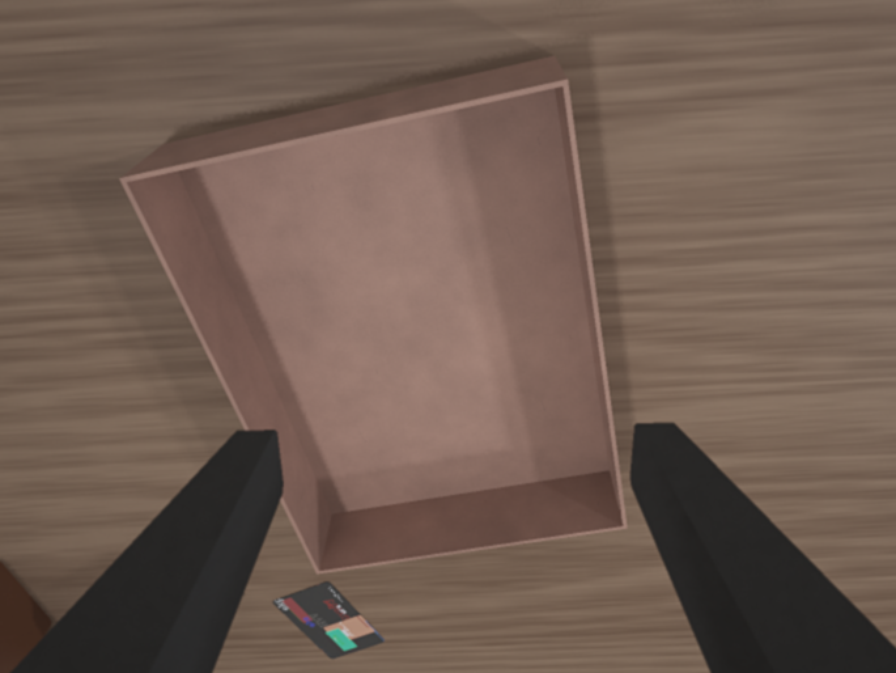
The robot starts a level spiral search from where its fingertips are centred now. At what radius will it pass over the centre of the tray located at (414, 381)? Approximately 13.9cm.
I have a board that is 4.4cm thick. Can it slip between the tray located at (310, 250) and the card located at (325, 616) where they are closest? Yes.
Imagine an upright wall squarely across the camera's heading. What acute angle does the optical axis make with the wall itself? Approximately 32°.
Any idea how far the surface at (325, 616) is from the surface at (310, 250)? Approximately 32.3cm.
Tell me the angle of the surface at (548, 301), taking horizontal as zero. Approximately 0°.
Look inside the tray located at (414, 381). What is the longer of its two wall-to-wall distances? Approximately 26.8cm.
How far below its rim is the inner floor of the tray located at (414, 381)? Approximately 5.0cm.
